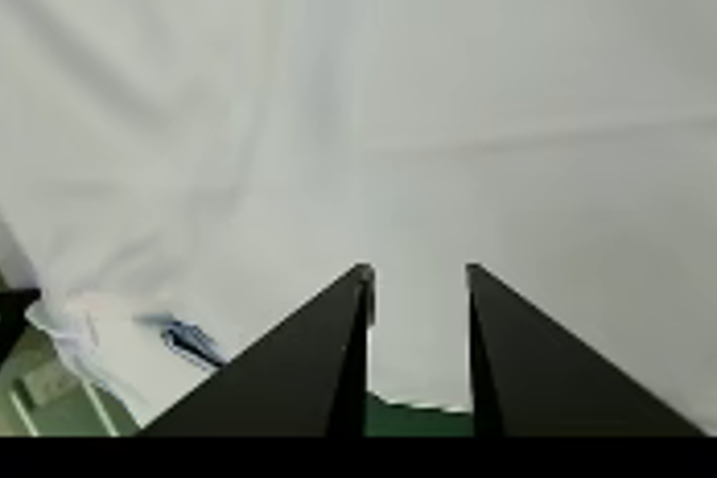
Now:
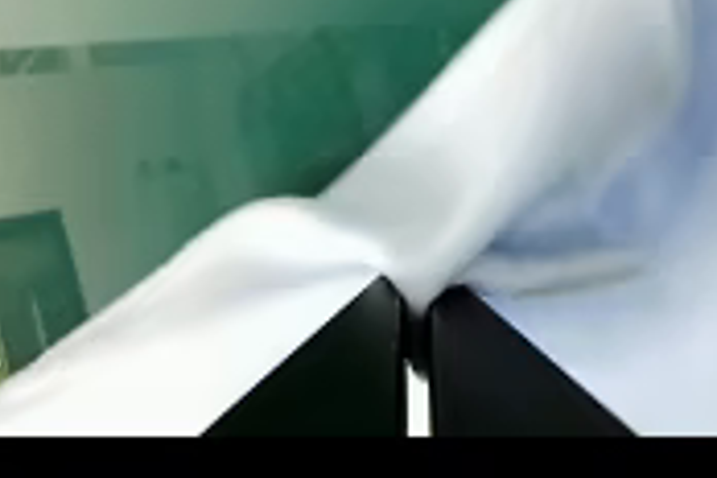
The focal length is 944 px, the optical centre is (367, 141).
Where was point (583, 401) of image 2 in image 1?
on the gripper
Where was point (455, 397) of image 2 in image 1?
on the gripper
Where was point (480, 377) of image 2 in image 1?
on the gripper
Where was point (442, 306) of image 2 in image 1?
on the gripper
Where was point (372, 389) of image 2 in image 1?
on the gripper
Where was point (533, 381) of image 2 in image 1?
on the gripper
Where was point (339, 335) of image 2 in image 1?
on the gripper
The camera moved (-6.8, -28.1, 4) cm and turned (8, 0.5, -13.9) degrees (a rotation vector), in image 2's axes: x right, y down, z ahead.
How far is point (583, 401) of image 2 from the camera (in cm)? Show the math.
In image 1: it moves with the camera, so can't triangulate
Estimated depth ≈ 11.2 cm
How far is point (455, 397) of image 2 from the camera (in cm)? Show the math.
In image 1: it moves with the camera, so can't triangulate
Estimated depth ≈ 11.8 cm
